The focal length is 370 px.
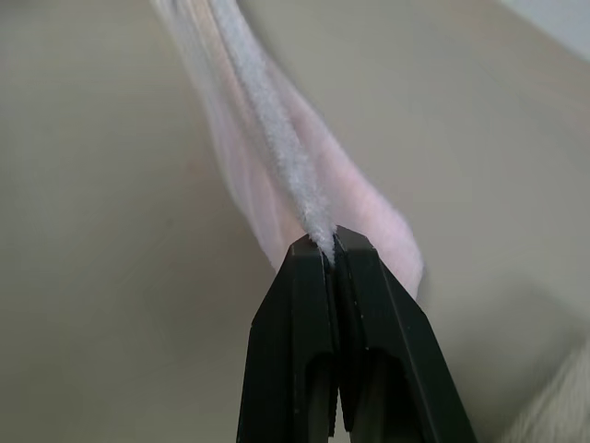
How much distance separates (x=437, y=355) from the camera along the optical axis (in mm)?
61

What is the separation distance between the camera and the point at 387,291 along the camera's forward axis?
0.068 metres

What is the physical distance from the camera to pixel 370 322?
2.44 inches

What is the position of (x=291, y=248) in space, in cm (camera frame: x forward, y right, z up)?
(8.0, 0.0, -0.6)

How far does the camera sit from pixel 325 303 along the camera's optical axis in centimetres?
6.5

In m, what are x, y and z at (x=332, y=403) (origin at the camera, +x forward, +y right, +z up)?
(0.064, 0.007, -0.032)

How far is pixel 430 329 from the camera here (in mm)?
65

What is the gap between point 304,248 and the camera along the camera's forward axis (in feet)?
0.262

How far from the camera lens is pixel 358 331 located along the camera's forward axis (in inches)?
2.45

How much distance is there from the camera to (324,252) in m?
0.080

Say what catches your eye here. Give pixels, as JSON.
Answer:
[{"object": "pink cloth", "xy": [267, 139]}]
